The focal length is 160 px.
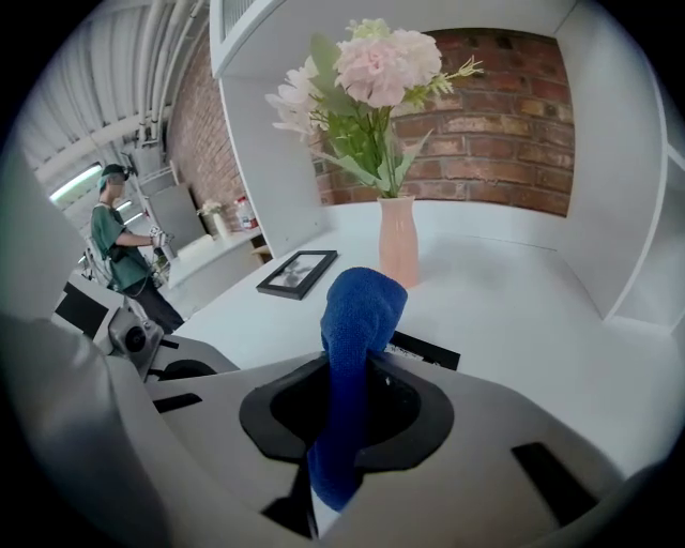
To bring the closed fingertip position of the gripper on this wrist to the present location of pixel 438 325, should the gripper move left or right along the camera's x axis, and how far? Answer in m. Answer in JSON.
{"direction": "right", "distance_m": 0.108}

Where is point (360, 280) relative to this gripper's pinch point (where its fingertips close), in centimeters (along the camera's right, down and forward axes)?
(1.4, -4.6, 0.9)

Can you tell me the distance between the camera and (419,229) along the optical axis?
1.338ft

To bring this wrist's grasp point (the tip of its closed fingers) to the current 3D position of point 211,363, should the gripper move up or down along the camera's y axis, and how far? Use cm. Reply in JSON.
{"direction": "down", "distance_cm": 2.1}

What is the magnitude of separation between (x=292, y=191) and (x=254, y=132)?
0.19m

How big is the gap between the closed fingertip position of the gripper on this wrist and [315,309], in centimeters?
13.2

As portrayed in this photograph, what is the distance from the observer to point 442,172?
355 mm

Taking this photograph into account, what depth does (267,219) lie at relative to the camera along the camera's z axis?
0.38 m

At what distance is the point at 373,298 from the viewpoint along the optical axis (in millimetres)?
109

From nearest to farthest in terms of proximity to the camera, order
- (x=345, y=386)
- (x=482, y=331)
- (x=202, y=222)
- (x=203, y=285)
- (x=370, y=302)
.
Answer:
(x=345, y=386) → (x=370, y=302) → (x=482, y=331) → (x=203, y=285) → (x=202, y=222)

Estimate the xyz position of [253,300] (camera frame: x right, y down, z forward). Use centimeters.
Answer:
(-18.5, 5.5, 27.6)

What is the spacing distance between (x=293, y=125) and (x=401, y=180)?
12.1 centimetres

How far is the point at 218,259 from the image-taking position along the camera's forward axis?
71.7cm

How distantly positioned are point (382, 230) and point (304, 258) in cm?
22.2

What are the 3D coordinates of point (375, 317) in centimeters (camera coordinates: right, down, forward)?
(1.6, 3.1, 10.4)

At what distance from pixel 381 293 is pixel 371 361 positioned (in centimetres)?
4.8

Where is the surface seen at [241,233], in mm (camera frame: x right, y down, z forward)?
(-787, -269, 1016)

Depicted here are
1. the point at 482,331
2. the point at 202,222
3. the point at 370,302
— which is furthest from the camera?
the point at 202,222

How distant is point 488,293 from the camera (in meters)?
0.19

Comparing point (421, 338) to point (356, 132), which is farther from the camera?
point (421, 338)

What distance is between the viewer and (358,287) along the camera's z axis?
0.369 feet

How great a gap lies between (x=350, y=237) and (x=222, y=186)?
1.24 meters

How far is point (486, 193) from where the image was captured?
321 mm

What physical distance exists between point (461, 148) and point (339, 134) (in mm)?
380

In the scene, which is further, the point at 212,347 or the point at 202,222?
the point at 202,222

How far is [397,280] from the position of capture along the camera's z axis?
223 millimetres

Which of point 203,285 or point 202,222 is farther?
point 202,222
